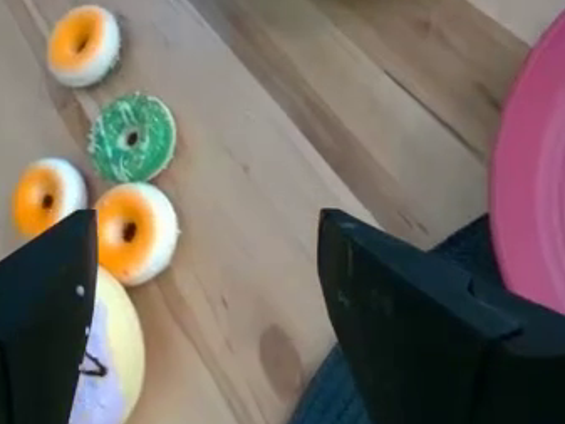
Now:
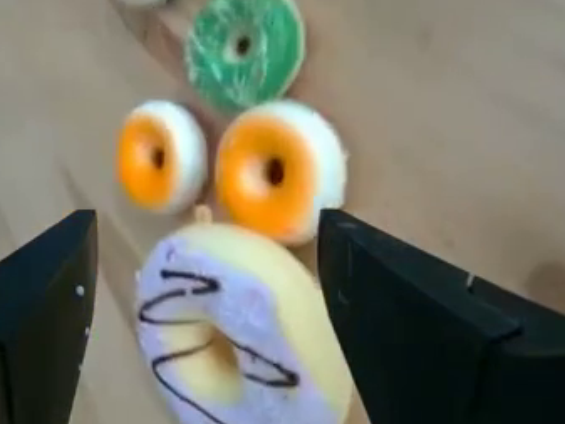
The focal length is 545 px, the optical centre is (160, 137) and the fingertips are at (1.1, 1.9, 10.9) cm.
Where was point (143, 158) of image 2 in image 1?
[35, 198]
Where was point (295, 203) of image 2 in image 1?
[138, 256]
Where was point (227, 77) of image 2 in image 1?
[115, 157]
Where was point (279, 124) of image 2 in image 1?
[141, 200]
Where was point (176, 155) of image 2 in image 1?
[63, 202]
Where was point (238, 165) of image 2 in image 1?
[106, 221]
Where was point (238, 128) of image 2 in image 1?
[113, 195]
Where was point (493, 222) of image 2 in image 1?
[251, 293]
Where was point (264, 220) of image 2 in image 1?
[113, 263]
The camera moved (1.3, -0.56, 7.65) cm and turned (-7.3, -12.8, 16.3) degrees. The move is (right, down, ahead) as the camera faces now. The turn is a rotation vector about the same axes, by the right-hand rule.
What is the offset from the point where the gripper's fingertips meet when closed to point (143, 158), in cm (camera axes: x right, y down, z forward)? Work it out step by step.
In image 1: (35, 198)
Lens distortion: small
Corrected for the turn = (35, 198) rotated by (7.3, 12.8, -16.3) degrees = (170, 143)
Shift in x = 170 − 143 = 27 px
Pixels from centre = 170 − 160 = 10 px
Depth = (focal length × move right − pixels from centre × move ahead) / shift = (545 × 1.3 − 10 × 7.65) / 27 = (708.5 − 76.5) / 27 = 632 / 27 = 23.4 cm
Right of the camera = (x − centre x) × depth / focal length = (143 − 160) × 23.4 / 545 = -0.7 cm
Down from the camera = (y − centre y) × depth / focal length = (158 − 137) × 23.4 / 545 = 0.9 cm
From the fingertips = (right, down, depth) − fingertips = (-0.7, 0.9, 23.4) − (1.1, 1.9, 10.9) = (-1.8, -1.0, 12.5) cm
Between the fingers? no
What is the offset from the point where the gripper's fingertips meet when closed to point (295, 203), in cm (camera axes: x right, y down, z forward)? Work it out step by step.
In image 1: (138, 256)
Lens distortion: small
Corrected for the turn = (138, 256) rotated by (7.3, 12.8, -16.3) degrees = (284, 171)
Shift in y = 171 − 203 = -32 px
Pixels from centre = 171 − 137 = 34 px
Depth = (focal length × move down − pixels from centre × move ahead) / shift = (545 × (-0.56) − 34 × 7.65) / (-32) = (-305.2 − 260.1) / (-32) = -565.3 / (-32) = 17.7 cm
Right of the camera = (x − centre x) × depth / focal length = (295 − 160) × 17.7 / 545 = 4.4 cm
Down from the camera = (y − centre y) × depth / focal length = (203 − 137) × 17.7 / 545 = 2.1 cm
From the fingertips = (right, down, depth) − fingertips = (4.4, 2.1, 17.7) − (1.1, 1.9, 10.9) = (3.3, 0.2, 6.8) cm
Between the fingers? no
